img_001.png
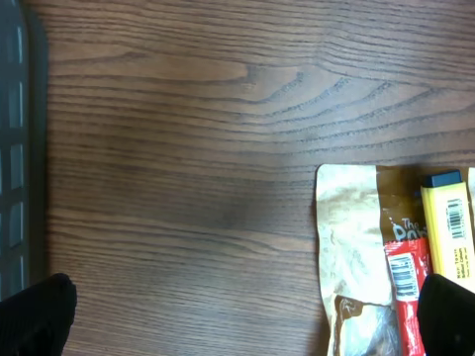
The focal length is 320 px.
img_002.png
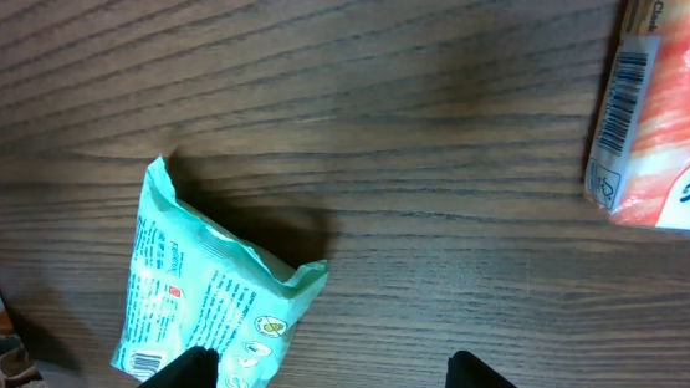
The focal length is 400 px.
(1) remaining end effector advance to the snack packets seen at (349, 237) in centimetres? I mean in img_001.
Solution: About 11.9cm.
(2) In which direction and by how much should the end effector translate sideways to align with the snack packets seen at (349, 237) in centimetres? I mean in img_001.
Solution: 8.0cm right.
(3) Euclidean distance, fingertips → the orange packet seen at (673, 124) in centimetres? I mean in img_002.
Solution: About 10.1cm.
